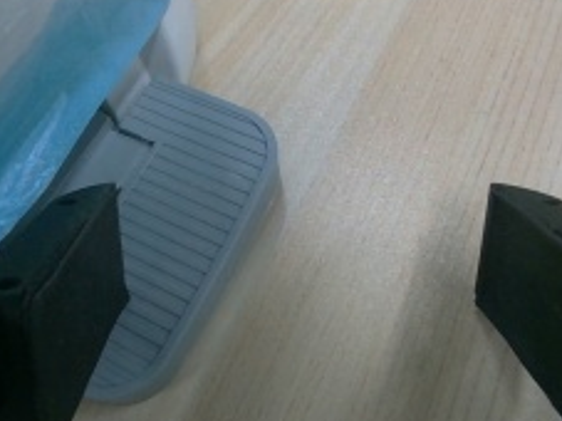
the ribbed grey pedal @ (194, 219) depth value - 11.5 centimeters
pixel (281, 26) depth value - 15.9 centimeters
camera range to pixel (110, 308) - 8.9 centimeters
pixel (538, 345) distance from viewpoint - 7.8 centimeters
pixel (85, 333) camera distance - 7.8 centimeters
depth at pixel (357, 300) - 11.4 centimeters
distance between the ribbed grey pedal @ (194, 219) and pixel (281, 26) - 7.5 centimeters
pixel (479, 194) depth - 12.2 centimeters
